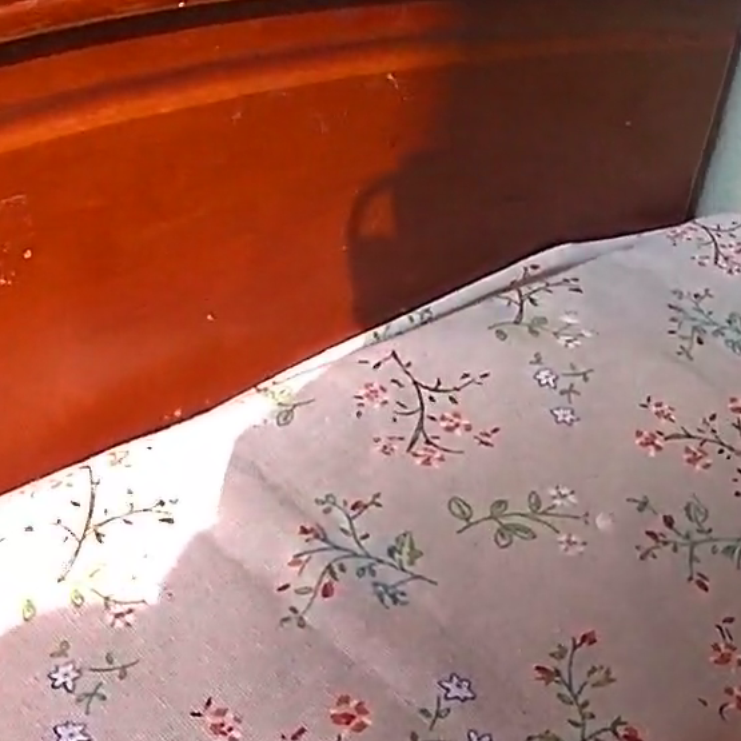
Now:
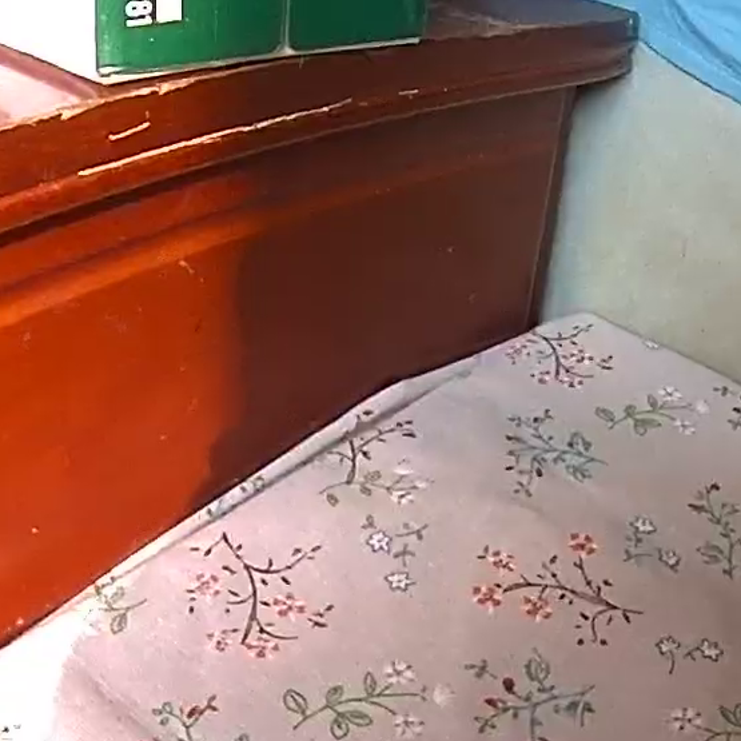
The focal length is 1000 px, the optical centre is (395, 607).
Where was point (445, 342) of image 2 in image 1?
[610, 216]
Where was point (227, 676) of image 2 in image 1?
[392, 477]
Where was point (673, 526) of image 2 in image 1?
out of view
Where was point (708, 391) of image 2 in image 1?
out of view
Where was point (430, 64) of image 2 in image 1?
out of view
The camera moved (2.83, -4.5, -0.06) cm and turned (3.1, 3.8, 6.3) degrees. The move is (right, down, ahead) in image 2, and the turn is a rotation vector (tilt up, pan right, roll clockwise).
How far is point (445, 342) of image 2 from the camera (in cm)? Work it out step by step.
Same point in image 1: (610, 216)
Lens distortion: too large to triangulate
Depth by eye ~ 44.7 cm
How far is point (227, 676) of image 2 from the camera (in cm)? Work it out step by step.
Same point in image 1: (392, 477)
Lens distortion: small
Without the rotation = (392, 477) rotated by (-3.1, -3.8, -6.3) degrees = (315, 536)
Disparity in y = 536 - 676 = -140 px
Pixels from centre = 536 - 607 = -71 px
Depth = (focal length * move down - pixels from centre * move ahead) / disparity = (1000 * (-4.5) - (-71) * (-0.06)) / (-140) = (-4500 - 4.26) / (-140) = -4504.26 / (-140) = 32.2 cm
